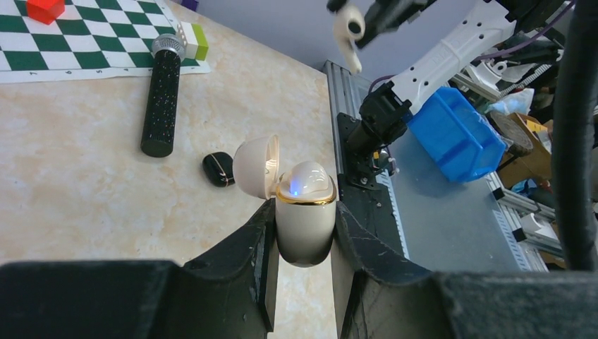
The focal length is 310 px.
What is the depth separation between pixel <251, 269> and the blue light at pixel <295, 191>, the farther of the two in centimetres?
3.2 centimetres.
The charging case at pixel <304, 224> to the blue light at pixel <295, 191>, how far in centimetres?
1.2 centimetres.
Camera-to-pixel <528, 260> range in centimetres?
71.6 centimetres.
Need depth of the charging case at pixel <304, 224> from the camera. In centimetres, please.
10.4 centimetres.
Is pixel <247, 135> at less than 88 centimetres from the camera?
Yes.
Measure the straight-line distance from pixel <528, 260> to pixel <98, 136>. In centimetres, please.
90.0 centimetres.
